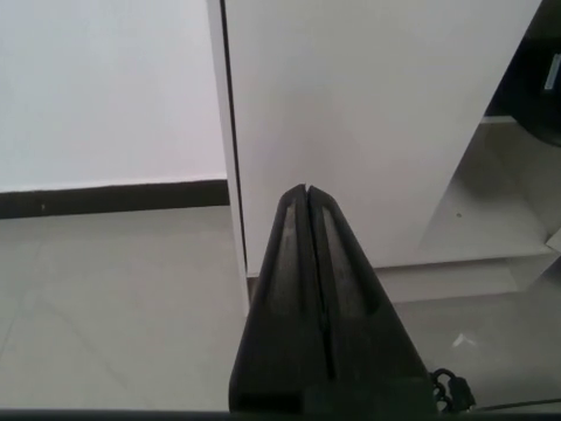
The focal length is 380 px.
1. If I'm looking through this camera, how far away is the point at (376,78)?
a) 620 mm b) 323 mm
b)
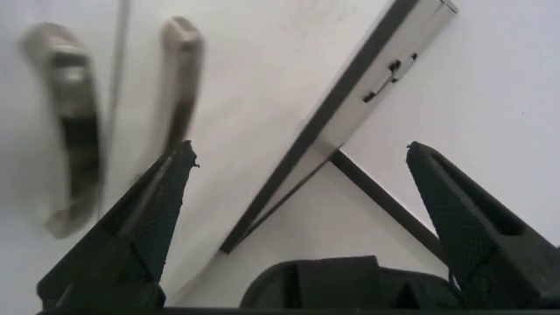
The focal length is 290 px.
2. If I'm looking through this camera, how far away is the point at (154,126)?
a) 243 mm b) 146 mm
b)
